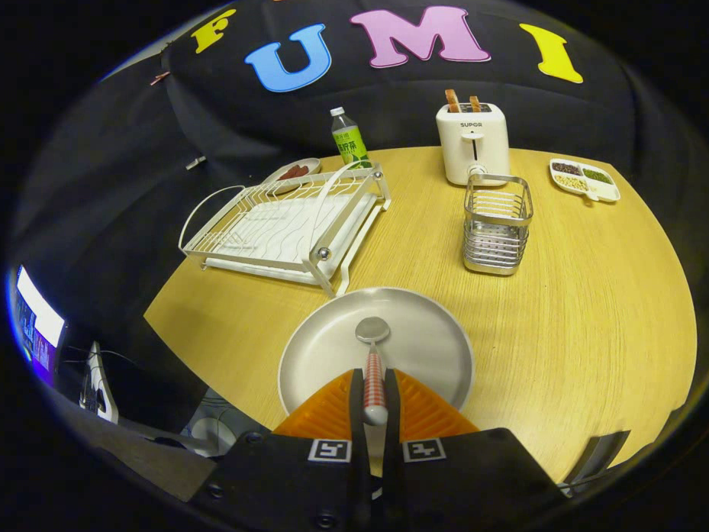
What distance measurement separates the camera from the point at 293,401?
0.218 metres

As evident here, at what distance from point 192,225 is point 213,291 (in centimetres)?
65.9

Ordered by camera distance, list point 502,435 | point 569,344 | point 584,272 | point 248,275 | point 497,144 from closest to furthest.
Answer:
point 502,435
point 569,344
point 584,272
point 497,144
point 248,275

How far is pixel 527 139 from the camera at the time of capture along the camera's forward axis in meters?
0.511

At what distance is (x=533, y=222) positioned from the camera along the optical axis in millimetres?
304

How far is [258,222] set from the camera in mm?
561

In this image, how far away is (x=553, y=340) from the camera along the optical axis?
185 millimetres

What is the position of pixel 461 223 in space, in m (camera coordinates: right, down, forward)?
(0.163, -0.077, 0.355)

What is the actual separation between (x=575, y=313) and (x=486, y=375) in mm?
134

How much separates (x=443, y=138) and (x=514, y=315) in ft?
1.139

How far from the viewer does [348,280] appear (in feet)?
1.112

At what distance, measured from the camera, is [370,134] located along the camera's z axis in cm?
70.2

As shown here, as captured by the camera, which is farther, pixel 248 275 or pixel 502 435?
pixel 248 275

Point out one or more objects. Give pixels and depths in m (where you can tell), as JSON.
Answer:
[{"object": "lit screen", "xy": [40, 317]}, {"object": "white wire dish rack", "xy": [287, 224]}, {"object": "round grey plate", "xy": [416, 343], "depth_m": 0.237}, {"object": "green-labelled bottle", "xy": [348, 140], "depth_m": 0.483}, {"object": "spoon", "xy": [374, 351]}, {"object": "wooden table", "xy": [584, 328], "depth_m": 0.174}]

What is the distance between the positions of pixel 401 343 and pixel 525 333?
0.437 ft

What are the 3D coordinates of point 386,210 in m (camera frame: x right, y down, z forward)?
(0.056, -0.115, 0.436)

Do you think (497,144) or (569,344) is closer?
(569,344)

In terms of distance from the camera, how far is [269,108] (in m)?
0.695
